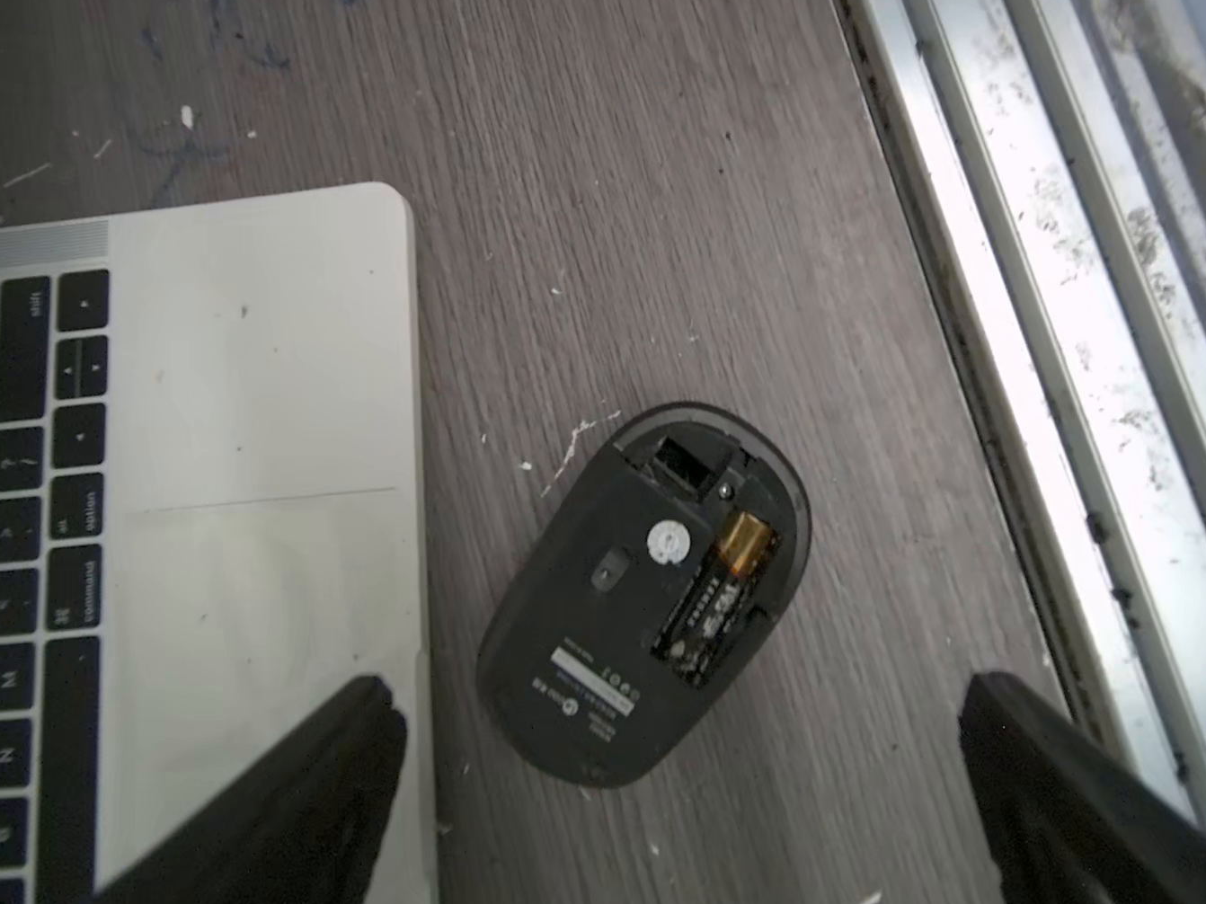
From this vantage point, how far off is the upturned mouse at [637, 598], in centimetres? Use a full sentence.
The depth of the upturned mouse at [637, 598] is 14.6 cm.

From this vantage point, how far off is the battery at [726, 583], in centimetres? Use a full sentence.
The depth of the battery at [726, 583] is 14.7 cm.

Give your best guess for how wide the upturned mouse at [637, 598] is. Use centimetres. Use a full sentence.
To grasp the upturned mouse at [637, 598], the gripper must open about 5.9 cm.

